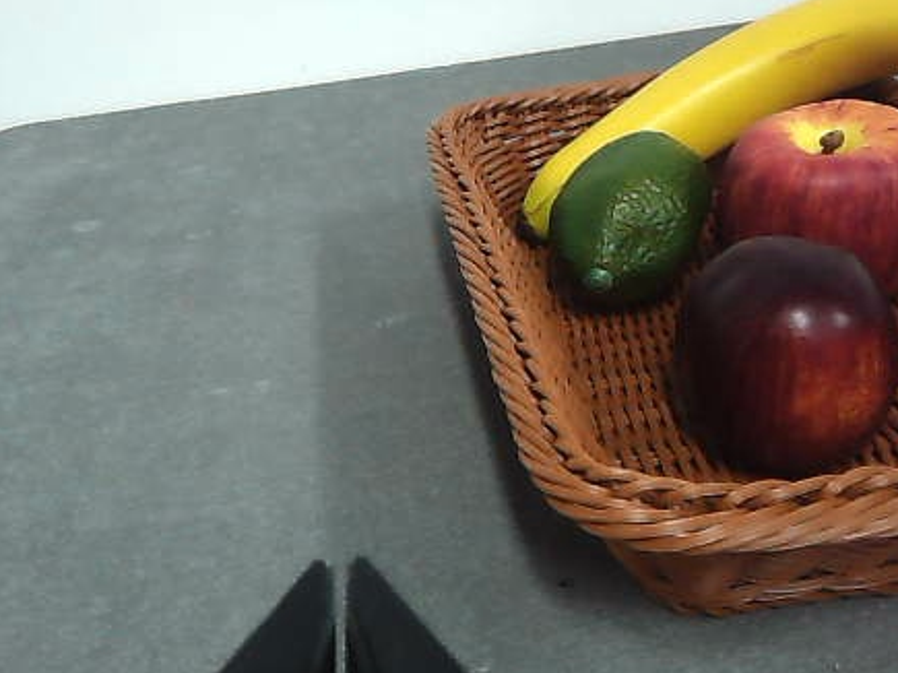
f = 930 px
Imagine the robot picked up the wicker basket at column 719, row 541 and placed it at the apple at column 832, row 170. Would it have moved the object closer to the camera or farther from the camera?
farther
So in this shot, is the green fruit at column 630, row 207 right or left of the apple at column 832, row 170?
left
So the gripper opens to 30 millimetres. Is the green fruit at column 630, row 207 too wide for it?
Yes.
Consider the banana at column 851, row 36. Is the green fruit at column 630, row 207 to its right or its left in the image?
left
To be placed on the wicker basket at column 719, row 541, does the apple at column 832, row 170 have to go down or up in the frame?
down
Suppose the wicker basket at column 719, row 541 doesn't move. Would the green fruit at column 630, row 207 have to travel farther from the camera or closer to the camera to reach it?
closer
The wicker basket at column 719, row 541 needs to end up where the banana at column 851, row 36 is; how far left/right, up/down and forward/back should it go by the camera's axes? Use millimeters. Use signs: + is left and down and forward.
(-118, -167, 167)
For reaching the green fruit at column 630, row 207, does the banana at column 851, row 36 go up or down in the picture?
down
